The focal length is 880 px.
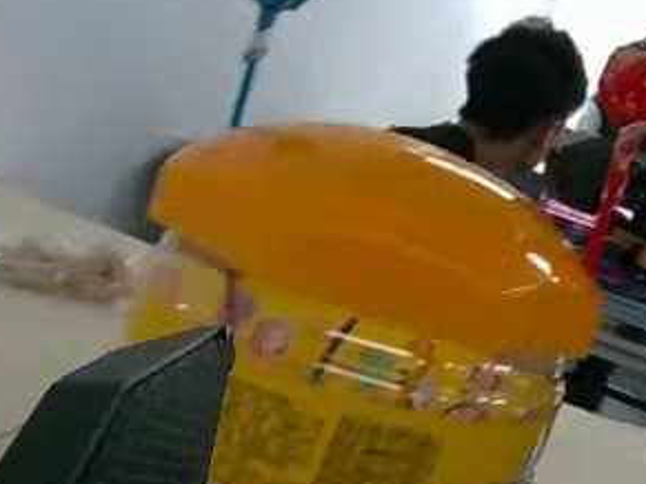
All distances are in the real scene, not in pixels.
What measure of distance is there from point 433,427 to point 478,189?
6.4cm

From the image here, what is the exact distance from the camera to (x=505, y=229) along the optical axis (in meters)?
0.215

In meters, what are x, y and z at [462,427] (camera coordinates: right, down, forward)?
(0.032, 0.043, 0.199)

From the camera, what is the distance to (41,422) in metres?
0.073

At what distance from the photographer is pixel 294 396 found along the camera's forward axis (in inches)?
7.67

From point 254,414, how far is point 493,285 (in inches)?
2.43

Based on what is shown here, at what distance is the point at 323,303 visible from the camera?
0.198 m

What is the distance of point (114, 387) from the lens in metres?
0.076

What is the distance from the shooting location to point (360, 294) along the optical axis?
19.7 cm

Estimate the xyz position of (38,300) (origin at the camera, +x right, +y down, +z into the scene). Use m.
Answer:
(-0.213, 0.047, 0.710)

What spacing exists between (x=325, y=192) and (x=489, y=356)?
54 millimetres

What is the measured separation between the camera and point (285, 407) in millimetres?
195

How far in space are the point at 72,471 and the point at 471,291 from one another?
0.143 metres

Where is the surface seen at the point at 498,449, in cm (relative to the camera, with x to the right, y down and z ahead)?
(4.2, 5.0, 20.7)

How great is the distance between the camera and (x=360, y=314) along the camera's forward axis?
0.197 metres

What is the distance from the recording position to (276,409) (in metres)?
0.196

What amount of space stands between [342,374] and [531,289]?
51 mm
